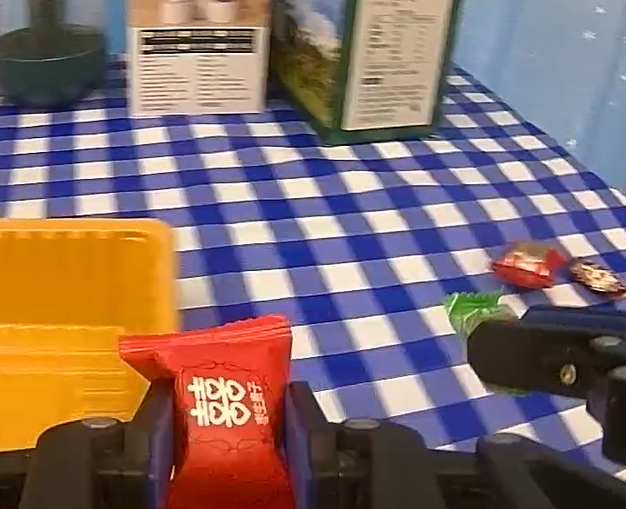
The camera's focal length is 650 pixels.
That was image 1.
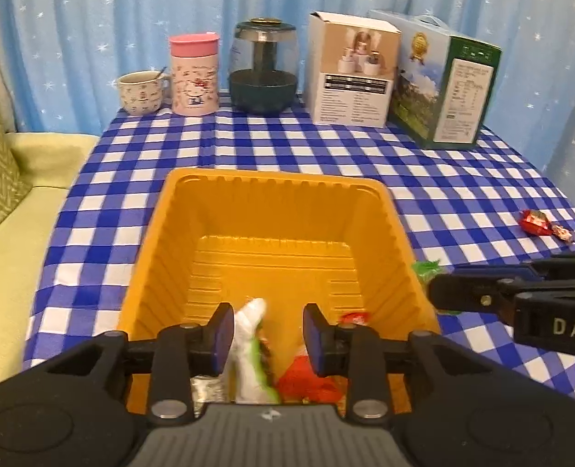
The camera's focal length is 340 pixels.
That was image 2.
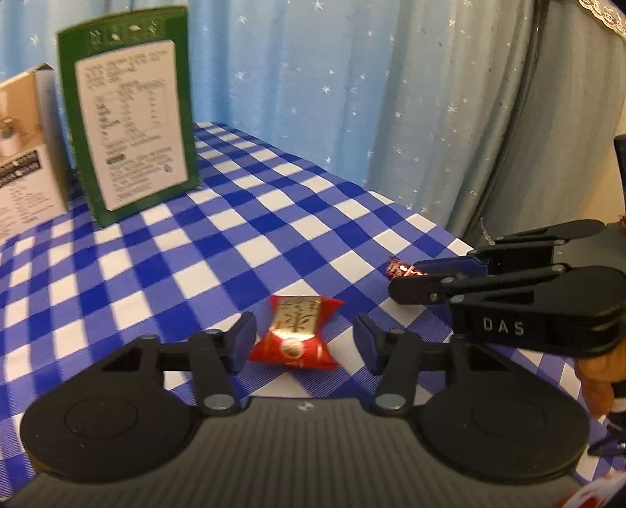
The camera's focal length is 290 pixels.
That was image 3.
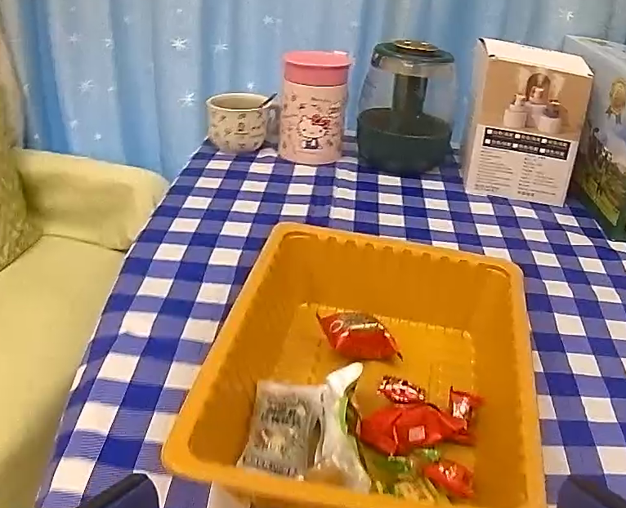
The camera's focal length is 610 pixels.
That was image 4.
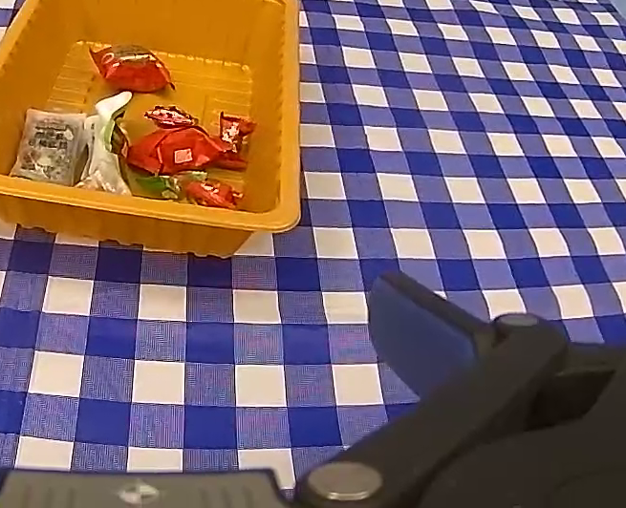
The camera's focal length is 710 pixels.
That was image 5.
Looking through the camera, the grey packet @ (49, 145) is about 450 millimeters away.
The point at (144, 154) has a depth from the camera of 472 millimeters.
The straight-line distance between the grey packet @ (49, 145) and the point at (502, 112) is 390 millimeters.
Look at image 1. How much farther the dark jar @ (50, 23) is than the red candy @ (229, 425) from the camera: 448 millimeters.
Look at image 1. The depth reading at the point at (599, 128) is 1059 millimeters.
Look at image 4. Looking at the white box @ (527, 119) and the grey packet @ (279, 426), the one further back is the white box.
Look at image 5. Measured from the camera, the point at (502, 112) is 618 millimeters away.
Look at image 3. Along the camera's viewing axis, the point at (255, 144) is 419 millimeters out.
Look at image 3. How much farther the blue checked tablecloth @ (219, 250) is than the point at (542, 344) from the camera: 156 millimeters.
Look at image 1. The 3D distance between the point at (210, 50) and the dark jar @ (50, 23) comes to 169 millimeters.
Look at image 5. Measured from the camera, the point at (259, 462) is 369 millimeters away.
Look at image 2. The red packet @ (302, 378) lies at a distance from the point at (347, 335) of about 142 millimeters.
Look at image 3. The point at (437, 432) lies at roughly 47 millimeters from the camera.
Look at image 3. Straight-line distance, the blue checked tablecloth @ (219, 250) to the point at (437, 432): 216 millimeters.
